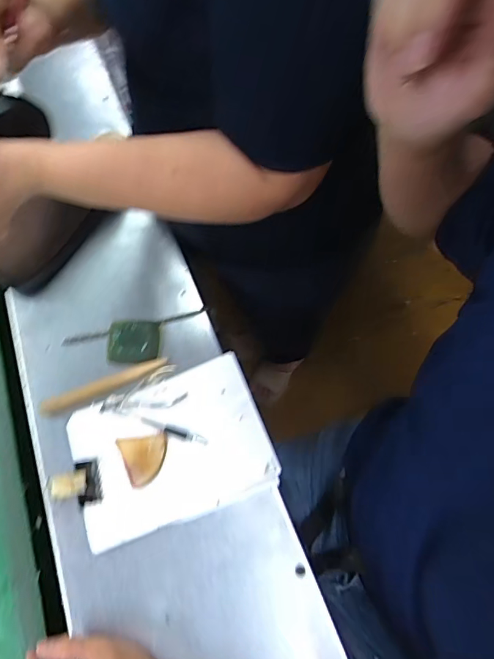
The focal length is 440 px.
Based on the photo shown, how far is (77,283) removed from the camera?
61.5 centimetres

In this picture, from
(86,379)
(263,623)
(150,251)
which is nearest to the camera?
(263,623)

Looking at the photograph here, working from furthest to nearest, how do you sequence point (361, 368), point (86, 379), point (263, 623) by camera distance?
point (361, 368)
point (86, 379)
point (263, 623)

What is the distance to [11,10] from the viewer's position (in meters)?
0.352

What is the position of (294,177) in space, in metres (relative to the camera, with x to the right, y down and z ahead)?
(0.041, -0.132, 0.384)

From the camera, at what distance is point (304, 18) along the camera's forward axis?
389mm

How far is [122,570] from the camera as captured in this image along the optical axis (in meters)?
0.460

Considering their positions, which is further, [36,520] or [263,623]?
[36,520]

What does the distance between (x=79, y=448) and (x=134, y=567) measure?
143 mm

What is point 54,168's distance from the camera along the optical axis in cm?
35.0

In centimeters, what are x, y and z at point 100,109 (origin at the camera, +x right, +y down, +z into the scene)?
(-25.9, -38.9, 78.4)

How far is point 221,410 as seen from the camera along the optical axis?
51.3 centimetres

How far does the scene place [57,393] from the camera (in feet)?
1.795

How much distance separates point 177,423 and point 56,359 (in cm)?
18.5

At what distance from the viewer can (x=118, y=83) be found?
0.776 metres

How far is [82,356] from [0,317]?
138mm

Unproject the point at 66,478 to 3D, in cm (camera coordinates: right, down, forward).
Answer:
(-19.4, 16.1, 47.6)

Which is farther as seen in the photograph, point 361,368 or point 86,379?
point 361,368

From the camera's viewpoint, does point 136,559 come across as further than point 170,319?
No

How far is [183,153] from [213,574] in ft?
1.343

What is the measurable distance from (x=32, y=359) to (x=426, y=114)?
525mm

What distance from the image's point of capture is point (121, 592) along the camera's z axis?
0.452 meters

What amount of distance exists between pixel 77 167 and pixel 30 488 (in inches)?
14.98
